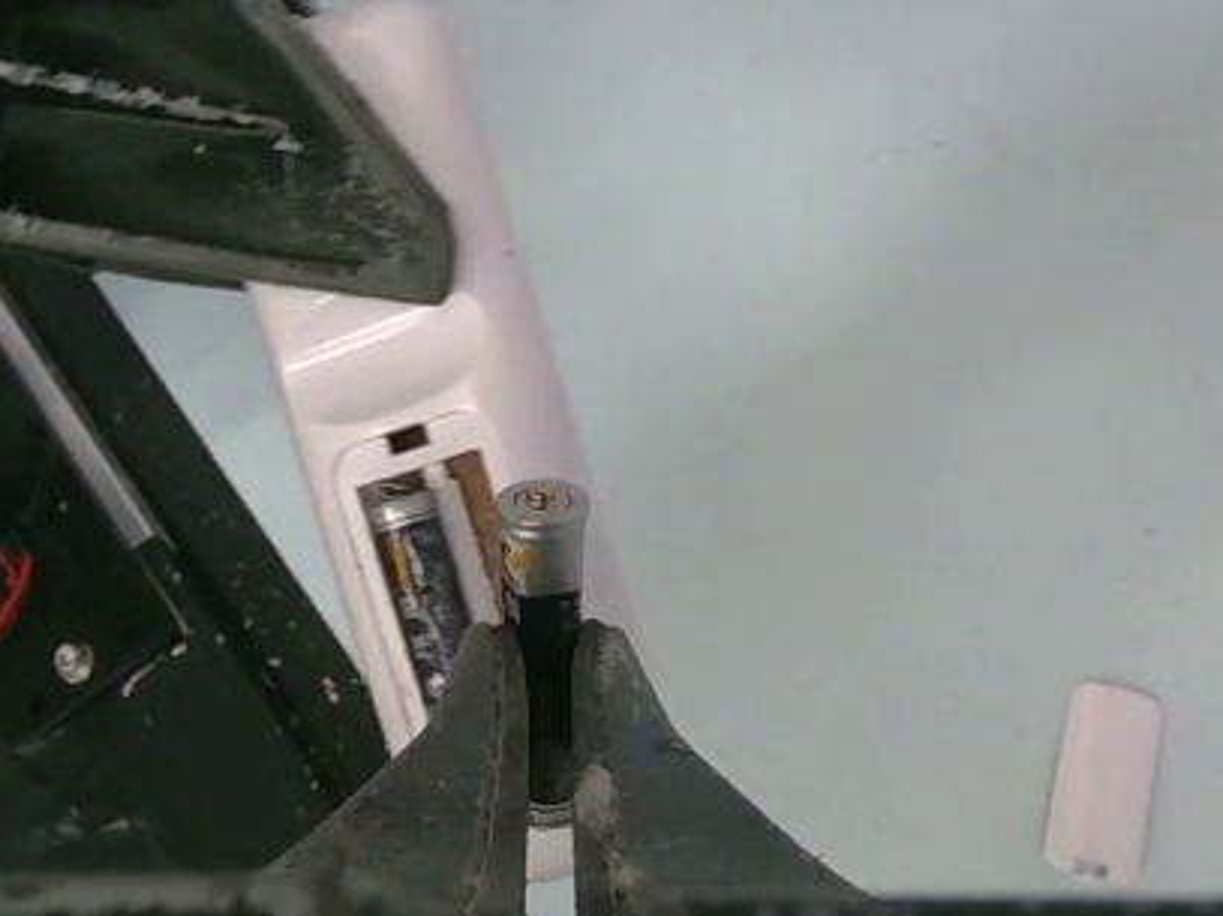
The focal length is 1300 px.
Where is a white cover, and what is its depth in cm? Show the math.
Pixel: (1104, 782)
Edge pixels: (1055, 774), (1153, 788)
Apparent size = √((1153 − 1055)² + (788 − 774)²) = 99 px
Real size ≈ 2.9 cm
Distance from the camera = focal length × real size / apparent size = 1300 × 2.9 / 99 = 38.1 cm
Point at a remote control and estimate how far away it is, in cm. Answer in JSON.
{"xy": [431, 430], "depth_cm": 19.7}
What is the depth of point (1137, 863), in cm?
38.2
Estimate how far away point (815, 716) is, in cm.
41.8
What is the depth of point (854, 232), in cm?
48.3
